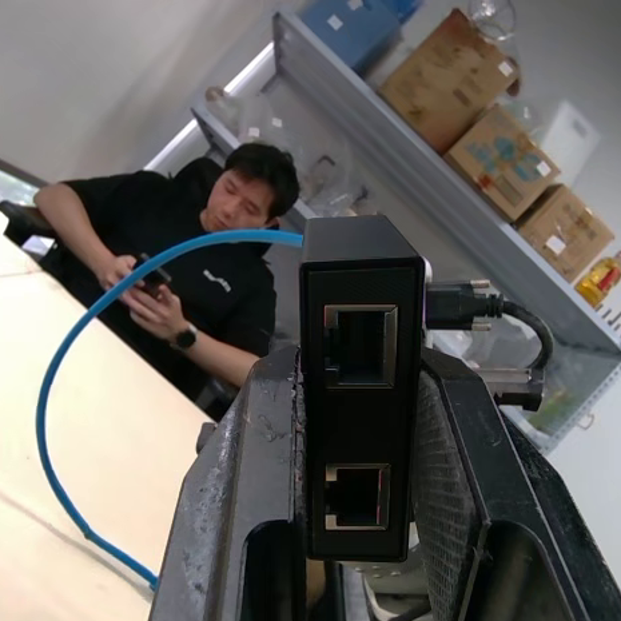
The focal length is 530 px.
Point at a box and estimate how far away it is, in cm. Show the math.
Position in the image: (498, 159)
Endpoints: (470, 130), (539, 195)
Span in pixels = sqrt((539 - 470)**2 + (195 - 130)**2) = 95 px
Actual span ~ 26.0 cm
Distance = focal length * actual span / span in pixels = 530 * 26.0 / 95 = 145.1 cm
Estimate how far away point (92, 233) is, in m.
1.07
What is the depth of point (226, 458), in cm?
7.0
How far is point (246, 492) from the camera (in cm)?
6.2
